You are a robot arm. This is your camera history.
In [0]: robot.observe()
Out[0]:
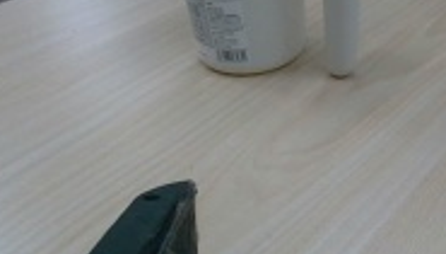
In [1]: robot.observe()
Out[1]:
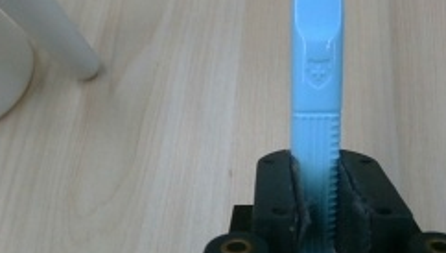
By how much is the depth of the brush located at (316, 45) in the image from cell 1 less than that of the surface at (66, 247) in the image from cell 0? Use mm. 143 millimetres
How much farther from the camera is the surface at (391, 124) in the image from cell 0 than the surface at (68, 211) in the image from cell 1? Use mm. 56 millimetres
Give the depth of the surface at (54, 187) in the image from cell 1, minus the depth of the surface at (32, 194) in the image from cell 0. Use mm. -44 millimetres
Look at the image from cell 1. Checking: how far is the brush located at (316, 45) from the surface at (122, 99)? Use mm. roughly 165 millimetres
